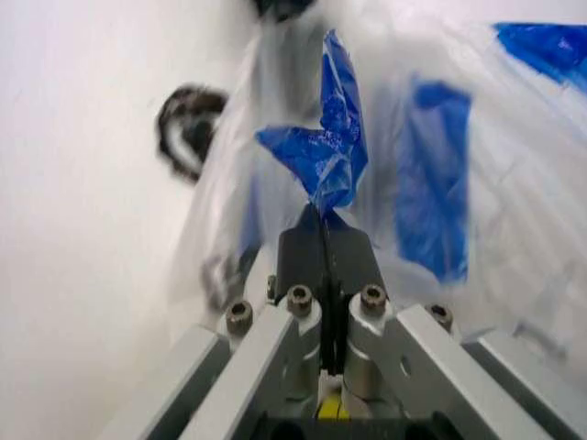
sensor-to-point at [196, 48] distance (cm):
23.9
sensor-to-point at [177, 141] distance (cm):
25.0
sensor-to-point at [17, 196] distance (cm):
23.4
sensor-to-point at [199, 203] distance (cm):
26.2
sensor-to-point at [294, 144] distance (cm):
12.8
